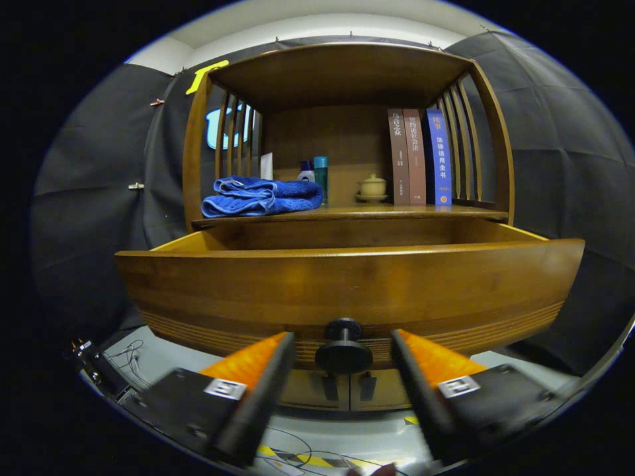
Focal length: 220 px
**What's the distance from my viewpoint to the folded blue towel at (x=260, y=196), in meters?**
Estimated at 0.328 m.

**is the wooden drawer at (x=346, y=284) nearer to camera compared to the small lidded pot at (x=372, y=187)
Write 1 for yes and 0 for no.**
1

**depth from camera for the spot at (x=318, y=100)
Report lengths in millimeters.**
I'd say 520 mm.

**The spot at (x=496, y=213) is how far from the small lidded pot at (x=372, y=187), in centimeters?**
Looks like 31.3 cm.

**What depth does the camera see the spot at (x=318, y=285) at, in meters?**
Roughly 0.156 m.

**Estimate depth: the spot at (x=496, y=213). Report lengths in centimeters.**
24.8 cm, roughly.

